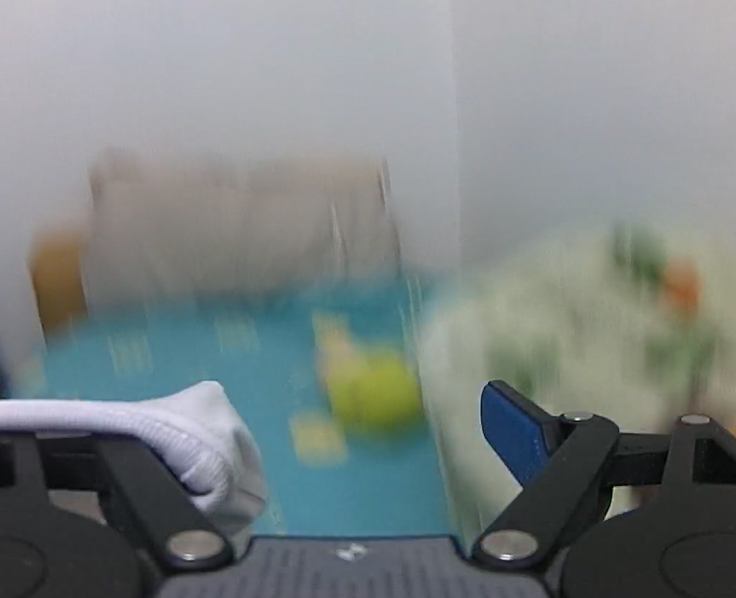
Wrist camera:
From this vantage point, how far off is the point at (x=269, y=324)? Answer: Approximately 1038 mm
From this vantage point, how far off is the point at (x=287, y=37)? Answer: Approximately 1204 mm
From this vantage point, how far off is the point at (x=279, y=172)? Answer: Approximately 1218 mm
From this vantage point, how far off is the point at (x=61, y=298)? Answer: Approximately 1051 mm
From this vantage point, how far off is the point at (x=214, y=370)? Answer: Approximately 856 mm
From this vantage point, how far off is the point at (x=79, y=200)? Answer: Approximately 1137 mm
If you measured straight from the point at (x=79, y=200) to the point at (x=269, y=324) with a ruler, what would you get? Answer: Approximately 578 mm
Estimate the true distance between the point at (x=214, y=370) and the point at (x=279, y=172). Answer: Approximately 551 mm
